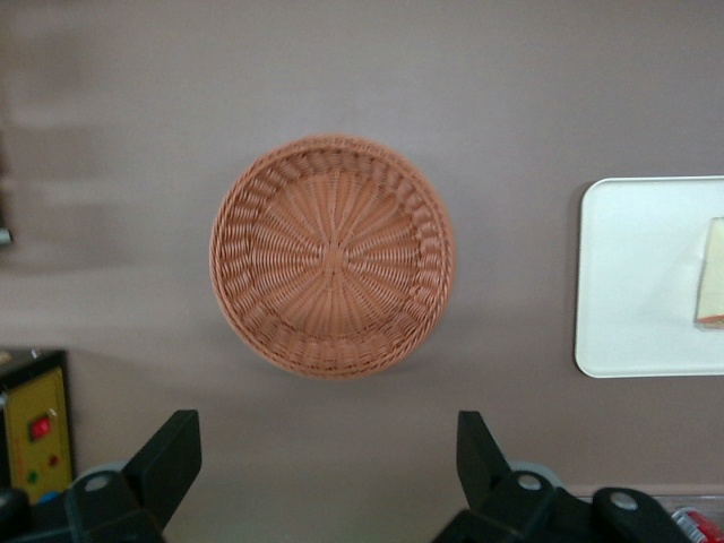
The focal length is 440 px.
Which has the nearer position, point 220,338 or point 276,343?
point 276,343

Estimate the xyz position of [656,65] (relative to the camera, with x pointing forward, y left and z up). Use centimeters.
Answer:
(54.8, -36.6, 26.7)

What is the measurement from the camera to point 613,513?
0.301 feet

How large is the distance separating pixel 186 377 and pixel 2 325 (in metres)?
0.255

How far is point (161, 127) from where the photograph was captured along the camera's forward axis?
55.7 cm

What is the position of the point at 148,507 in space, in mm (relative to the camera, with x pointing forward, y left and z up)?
(114, 57, -60)

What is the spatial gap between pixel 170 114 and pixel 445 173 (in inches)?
14.12

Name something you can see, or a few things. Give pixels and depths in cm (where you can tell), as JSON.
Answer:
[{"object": "sandwich", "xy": [713, 276]}, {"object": "basket", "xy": [332, 255], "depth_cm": 56.4}]

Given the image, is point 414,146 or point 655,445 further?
point 655,445

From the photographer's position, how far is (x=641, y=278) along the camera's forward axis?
58.1cm

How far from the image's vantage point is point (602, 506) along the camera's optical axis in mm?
94

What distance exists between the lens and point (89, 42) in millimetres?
544

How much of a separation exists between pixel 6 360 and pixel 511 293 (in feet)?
2.131

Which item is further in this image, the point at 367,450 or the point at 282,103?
the point at 367,450

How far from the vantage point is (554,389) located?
602 mm

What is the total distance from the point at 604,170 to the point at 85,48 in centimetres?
67.6

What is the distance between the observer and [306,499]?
622 mm

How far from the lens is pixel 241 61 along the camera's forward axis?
0.547 m
